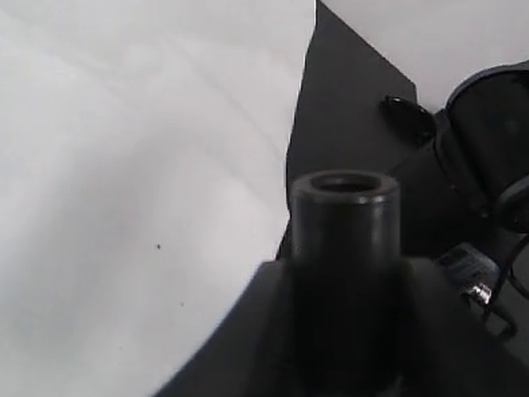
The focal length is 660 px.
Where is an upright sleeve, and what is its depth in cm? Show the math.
Position in the image: (346, 251)
Endpoints: (344, 170), (344, 394)
Span in the image = 394 - 170 = 224 px
Physical span ~ 3.6 cm
Distance = focal length * physical span / span in the image = 660 * 3.6 / 224 = 10.6 cm
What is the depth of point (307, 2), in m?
0.701
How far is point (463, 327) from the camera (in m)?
0.090
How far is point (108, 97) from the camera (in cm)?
38.0
